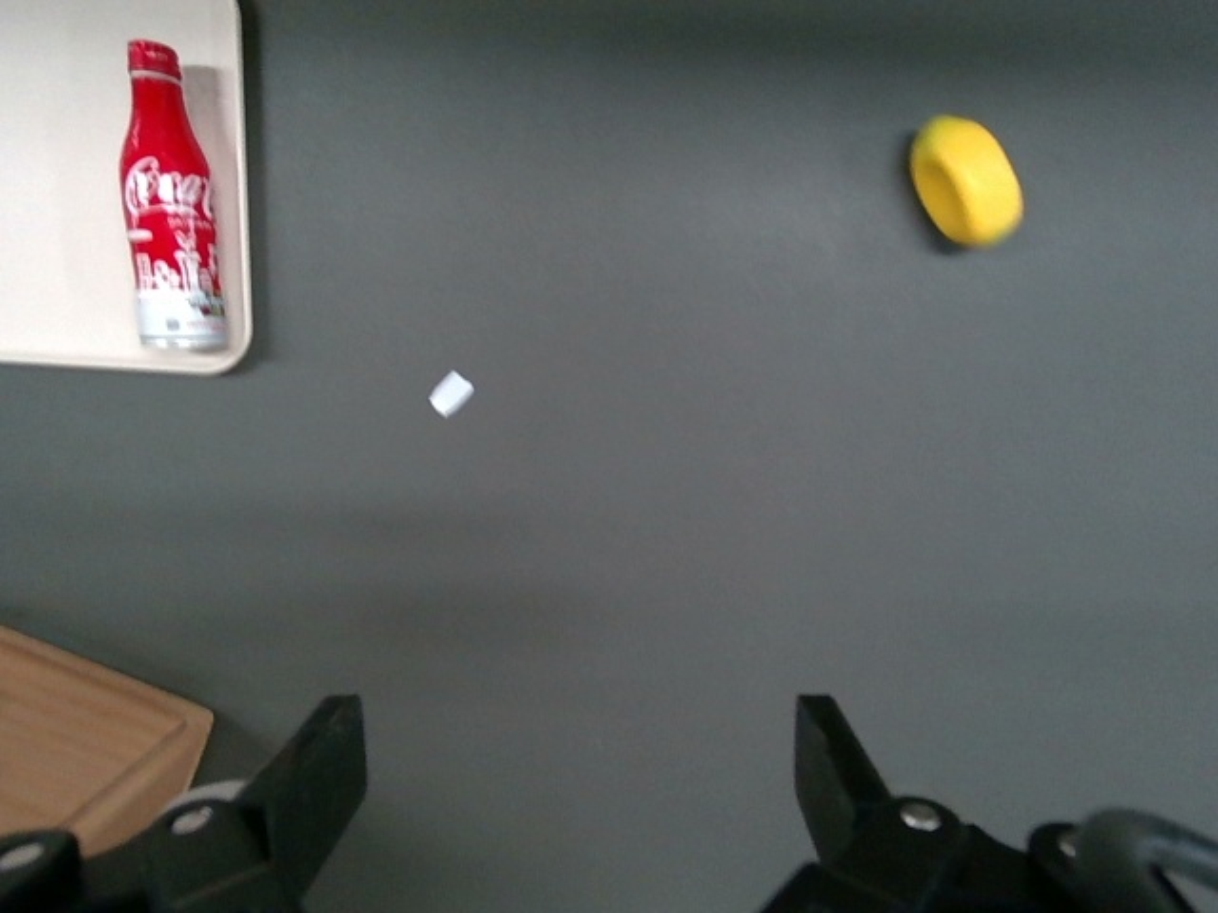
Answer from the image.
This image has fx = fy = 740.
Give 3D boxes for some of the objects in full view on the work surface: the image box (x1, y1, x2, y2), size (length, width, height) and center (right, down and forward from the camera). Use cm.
1. yellow lemon: [910, 116, 1024, 245], [8.6, 4.8, 4.8], [22.6, -17.7, 47.0] cm

